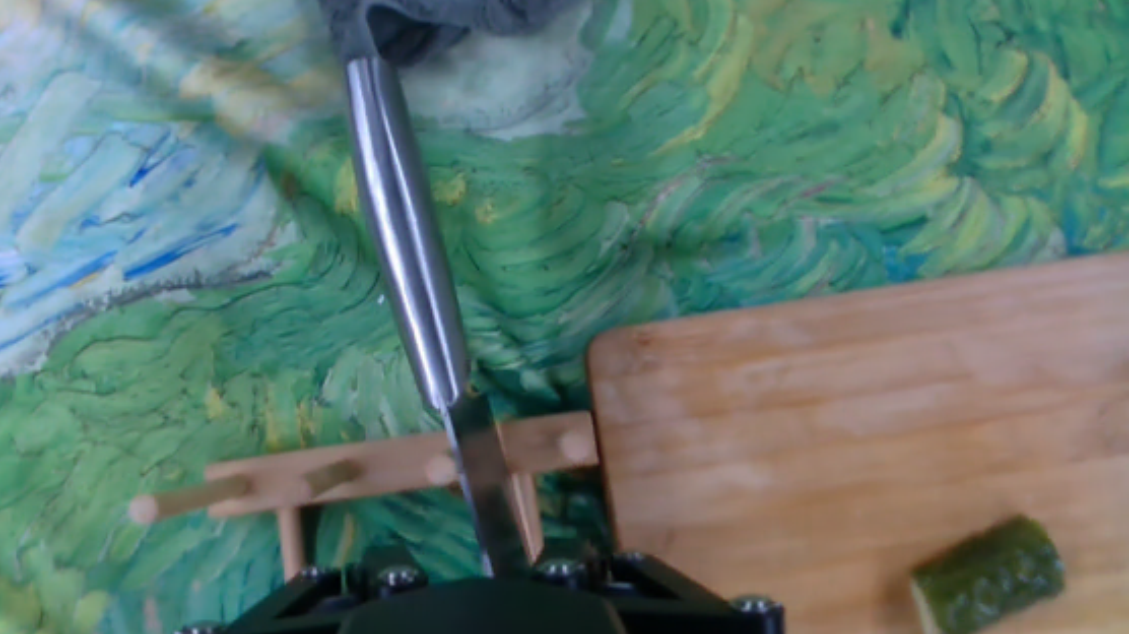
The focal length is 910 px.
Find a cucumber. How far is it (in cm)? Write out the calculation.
Pixel: (1000, 574)
Endpoints: (918, 611), (1054, 547)
Size in the image = sqrt((1054 - 918)^2 + (611 - 547)^2) = 150 px
Real size: about 5.6 cm
Depth = focal length * real size / size in the image = 910 * 5.6 / 150 = 34.0 cm
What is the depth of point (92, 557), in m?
0.380
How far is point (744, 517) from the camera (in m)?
0.363
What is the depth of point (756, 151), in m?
0.390
